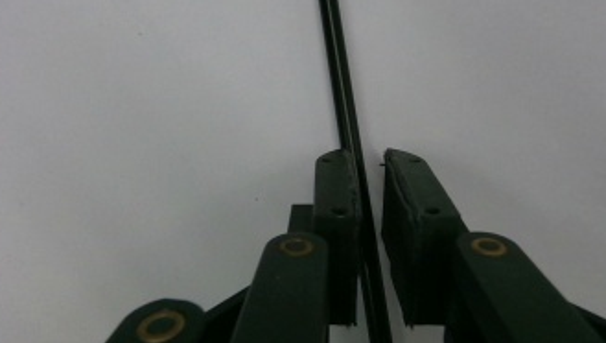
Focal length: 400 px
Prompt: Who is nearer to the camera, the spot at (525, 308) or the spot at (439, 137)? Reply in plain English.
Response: That would be the spot at (525, 308).

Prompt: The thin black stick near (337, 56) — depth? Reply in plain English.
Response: About 11.6 centimeters.

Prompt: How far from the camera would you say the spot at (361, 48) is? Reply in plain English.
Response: Approximately 11.7 centimeters.

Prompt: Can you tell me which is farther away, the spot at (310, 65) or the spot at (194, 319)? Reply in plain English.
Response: Probably the spot at (310, 65).

